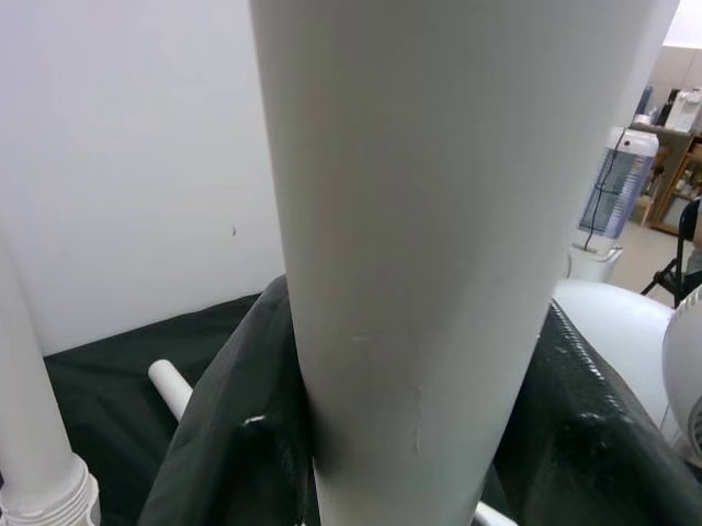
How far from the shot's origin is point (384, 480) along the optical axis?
64mm

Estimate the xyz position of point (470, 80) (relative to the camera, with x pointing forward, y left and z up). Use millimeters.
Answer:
(48, -12, 20)

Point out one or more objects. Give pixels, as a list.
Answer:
- held leg (440, 240)

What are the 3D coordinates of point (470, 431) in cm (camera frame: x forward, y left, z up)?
(6.1, -1.6, -2.3)

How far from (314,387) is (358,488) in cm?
1.9

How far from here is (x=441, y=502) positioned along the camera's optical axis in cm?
6.7

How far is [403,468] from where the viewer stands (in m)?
0.062

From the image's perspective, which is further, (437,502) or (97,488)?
(97,488)

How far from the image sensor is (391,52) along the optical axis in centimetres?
4.8

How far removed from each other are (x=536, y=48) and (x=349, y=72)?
0.021 metres

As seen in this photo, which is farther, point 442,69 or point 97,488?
point 97,488

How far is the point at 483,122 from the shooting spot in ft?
0.168

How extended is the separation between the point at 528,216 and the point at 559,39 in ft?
0.070

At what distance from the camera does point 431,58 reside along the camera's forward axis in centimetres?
4.7

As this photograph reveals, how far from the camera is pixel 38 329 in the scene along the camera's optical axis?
0.526 metres

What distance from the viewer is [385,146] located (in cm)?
5.4

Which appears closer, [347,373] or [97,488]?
[347,373]
